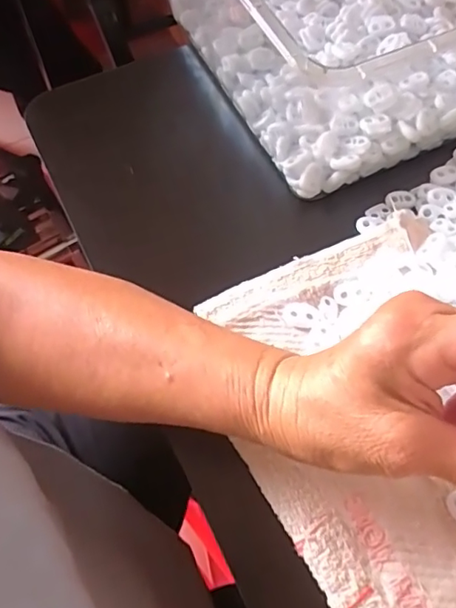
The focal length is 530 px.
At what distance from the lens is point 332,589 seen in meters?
0.28

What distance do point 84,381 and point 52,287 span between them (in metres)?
0.06

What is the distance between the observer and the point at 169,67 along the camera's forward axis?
1.451 ft

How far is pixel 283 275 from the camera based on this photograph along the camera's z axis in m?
0.36

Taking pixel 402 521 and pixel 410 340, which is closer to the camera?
pixel 410 340

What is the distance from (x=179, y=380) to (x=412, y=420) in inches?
4.47

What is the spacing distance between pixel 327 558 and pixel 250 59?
36.2 centimetres

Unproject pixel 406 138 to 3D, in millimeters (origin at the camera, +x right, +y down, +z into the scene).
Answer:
(133, -123, 376)

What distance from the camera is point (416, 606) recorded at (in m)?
0.28

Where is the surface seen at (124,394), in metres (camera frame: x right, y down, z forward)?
(-0.053, 0.045, 0.281)

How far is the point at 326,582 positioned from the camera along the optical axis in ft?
0.92

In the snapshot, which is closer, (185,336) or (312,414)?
(312,414)

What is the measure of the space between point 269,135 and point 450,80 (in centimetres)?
15.0

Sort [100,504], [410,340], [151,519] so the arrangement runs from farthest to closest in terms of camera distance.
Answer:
1. [151,519]
2. [100,504]
3. [410,340]

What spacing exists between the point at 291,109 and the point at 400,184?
0.10 meters

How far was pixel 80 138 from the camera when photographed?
406mm

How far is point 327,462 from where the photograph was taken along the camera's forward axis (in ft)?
0.77

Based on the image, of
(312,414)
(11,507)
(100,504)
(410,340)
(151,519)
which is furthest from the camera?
(151,519)

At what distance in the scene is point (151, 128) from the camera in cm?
41.8

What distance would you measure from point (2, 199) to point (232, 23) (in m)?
0.59

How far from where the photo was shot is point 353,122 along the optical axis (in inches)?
14.78

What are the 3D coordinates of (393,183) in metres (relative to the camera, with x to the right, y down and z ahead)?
(0.126, -0.093, 0.391)

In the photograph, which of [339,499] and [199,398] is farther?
[339,499]
